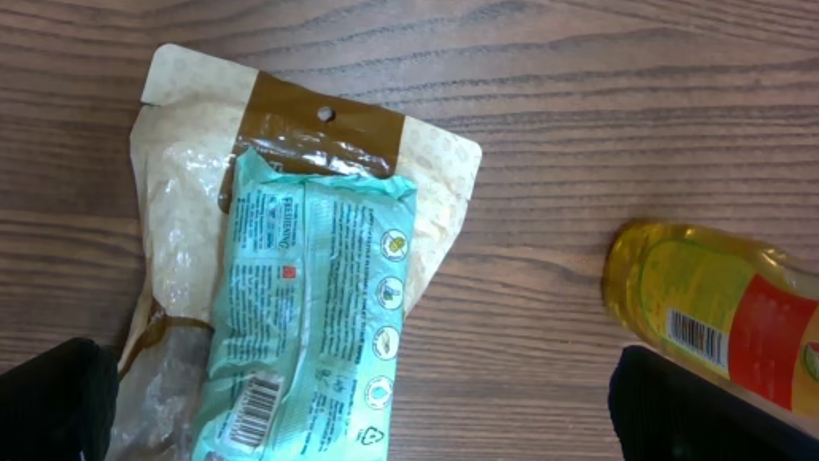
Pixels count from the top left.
**If the gripper drifted off the teal packet at <293, 415> and ended up over the bottle at <713, 296>, which way did it drift, right or left?**
right

**To set a cup at the far left of the pair in the image, next to which object should it go, the bottle at <713, 296> or the teal packet at <293, 415>?**
the teal packet

